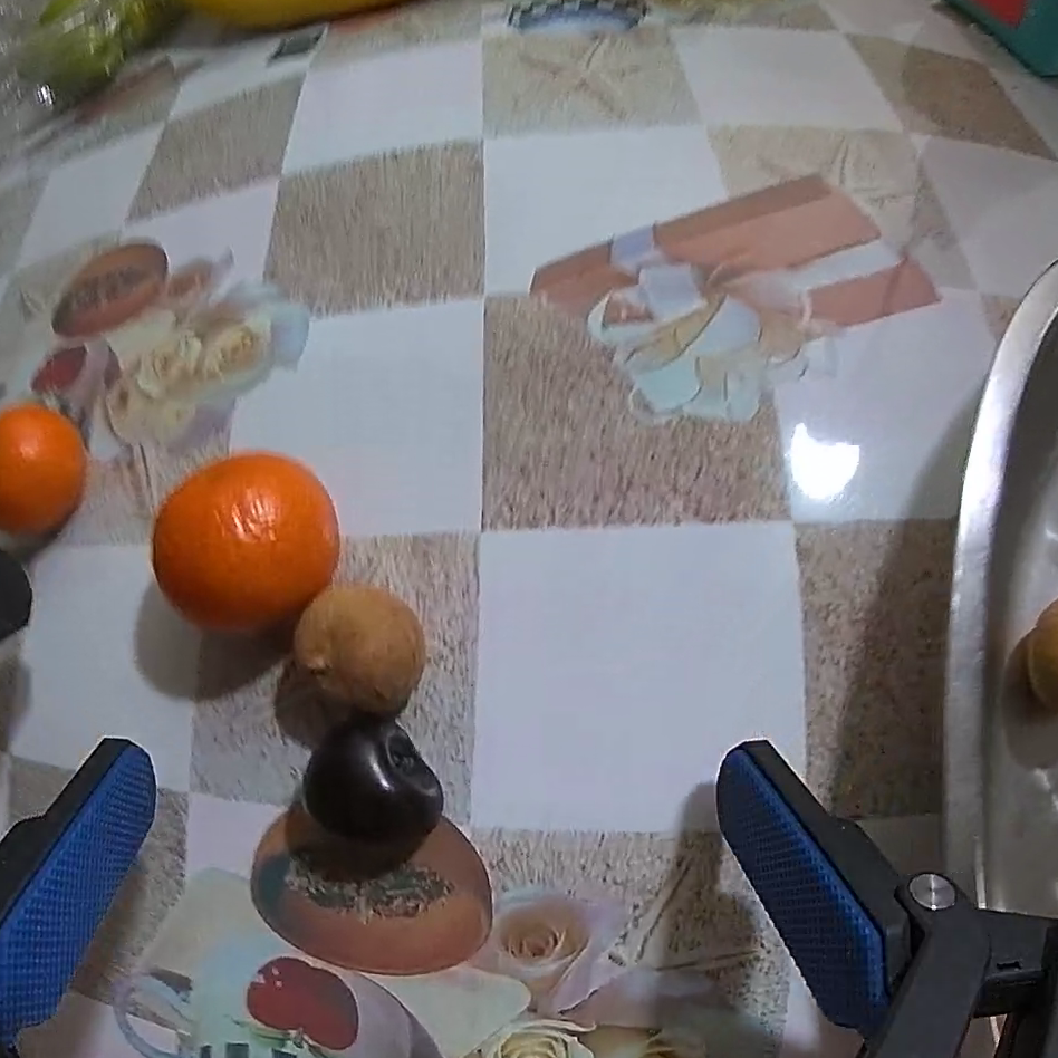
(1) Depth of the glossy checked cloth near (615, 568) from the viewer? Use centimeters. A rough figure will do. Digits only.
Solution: 14
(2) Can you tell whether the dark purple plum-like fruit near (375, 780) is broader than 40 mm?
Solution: No.
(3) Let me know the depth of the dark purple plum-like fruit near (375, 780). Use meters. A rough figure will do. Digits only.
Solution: 0.12
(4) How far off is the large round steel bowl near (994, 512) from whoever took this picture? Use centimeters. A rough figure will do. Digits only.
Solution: 9
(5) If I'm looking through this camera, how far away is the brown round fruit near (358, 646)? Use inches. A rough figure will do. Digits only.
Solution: 5
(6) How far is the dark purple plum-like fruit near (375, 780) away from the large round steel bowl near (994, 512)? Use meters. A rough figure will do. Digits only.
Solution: 0.12
